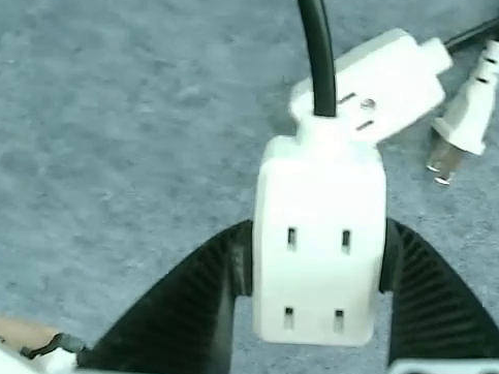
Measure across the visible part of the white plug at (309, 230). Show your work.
Physical span ≈ 3.2 cm
Edge pixels: (253, 228), (384, 233)
Apparent span = √((384 - 253)² + (233 - 228)²) = 131 px
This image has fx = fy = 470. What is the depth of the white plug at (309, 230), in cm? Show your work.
Depth = focal length · physical span / apparent span = 470 · 3.2 / 131 = 11.5 cm
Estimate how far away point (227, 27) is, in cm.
17.4
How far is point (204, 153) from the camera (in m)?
0.198
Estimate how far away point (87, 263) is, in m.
0.225
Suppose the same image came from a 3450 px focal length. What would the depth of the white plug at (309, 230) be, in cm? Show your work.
Depth = focal length · physical span / apparent span = 3450 · 3.2 / 131 = 84.3 cm
